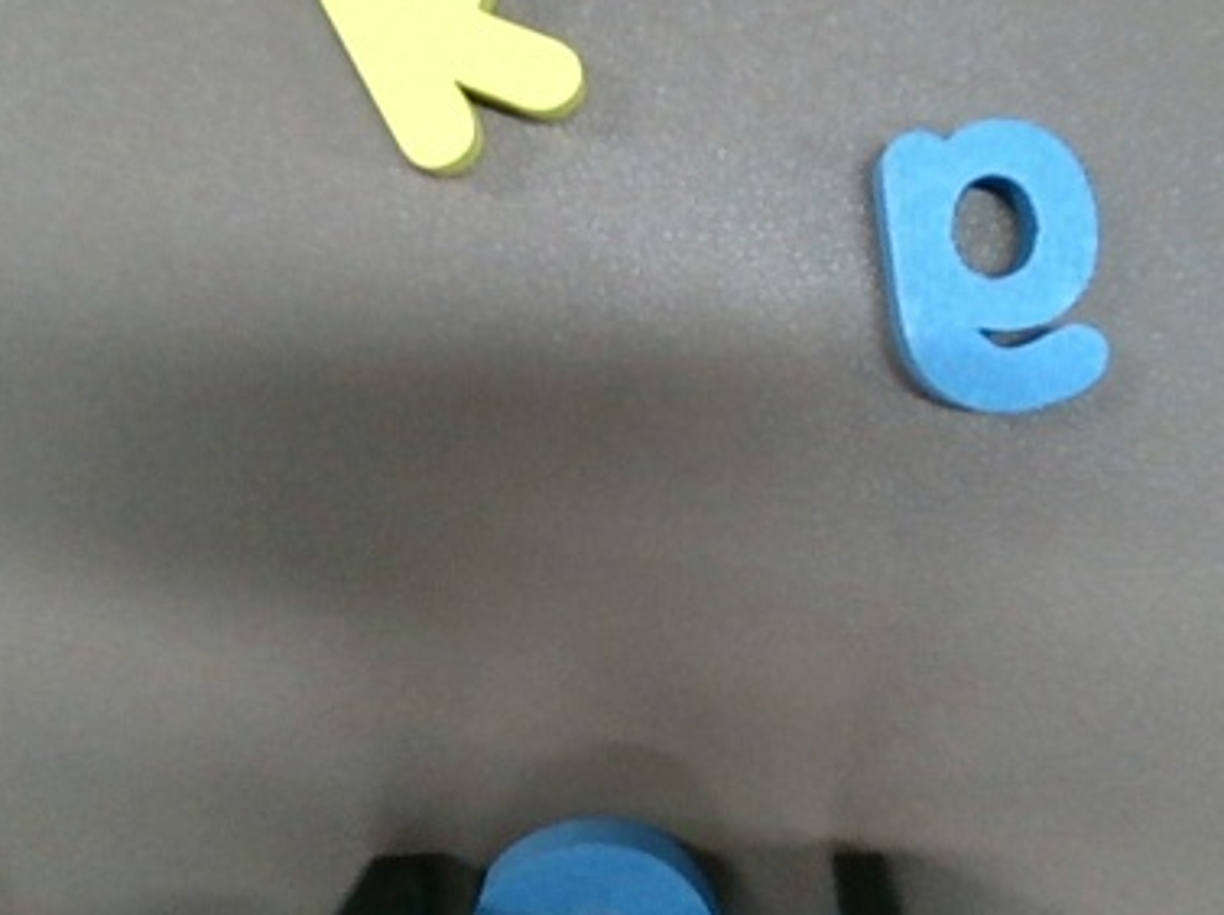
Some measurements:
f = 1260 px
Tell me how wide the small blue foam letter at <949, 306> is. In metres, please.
Around 0.024 m.
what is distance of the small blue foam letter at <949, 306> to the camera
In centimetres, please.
Around 14.2 cm.
